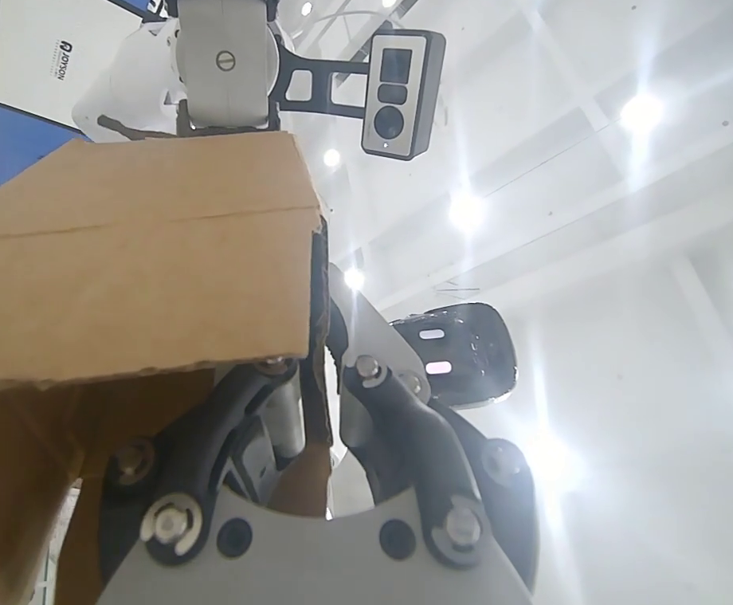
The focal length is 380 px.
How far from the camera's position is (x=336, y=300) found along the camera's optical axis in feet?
0.375

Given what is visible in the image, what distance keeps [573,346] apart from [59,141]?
18.040ft

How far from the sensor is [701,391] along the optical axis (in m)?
3.539

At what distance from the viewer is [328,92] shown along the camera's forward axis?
0.233 m

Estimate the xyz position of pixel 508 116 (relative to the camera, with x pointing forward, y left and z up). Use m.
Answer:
(4.389, -1.645, 2.134)

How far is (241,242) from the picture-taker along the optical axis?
7.9 centimetres

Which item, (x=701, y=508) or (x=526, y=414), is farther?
(x=526, y=414)

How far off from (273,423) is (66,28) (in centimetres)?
385.7

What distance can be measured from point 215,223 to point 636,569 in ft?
15.086

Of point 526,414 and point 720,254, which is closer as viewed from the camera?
point 720,254

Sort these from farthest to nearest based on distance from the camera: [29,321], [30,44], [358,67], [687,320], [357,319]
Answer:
[687,320]
[30,44]
[358,67]
[357,319]
[29,321]

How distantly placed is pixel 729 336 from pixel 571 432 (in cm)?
160.5

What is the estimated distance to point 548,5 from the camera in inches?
156.48

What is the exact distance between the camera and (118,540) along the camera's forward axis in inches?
2.37

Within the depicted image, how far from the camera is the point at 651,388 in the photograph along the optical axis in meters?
3.791

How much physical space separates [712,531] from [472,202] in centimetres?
367.8

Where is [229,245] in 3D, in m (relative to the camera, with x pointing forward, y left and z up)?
(0.078, 0.029, 0.012)

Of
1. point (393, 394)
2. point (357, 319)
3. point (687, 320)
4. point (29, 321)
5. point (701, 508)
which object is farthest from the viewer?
point (687, 320)

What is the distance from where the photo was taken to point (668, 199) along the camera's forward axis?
12.551ft

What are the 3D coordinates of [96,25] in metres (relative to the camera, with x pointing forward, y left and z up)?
(2.438, 2.054, 2.112)

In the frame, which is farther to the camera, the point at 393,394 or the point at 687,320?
the point at 687,320

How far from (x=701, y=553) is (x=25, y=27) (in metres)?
6.650

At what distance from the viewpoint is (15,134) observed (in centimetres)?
299.9
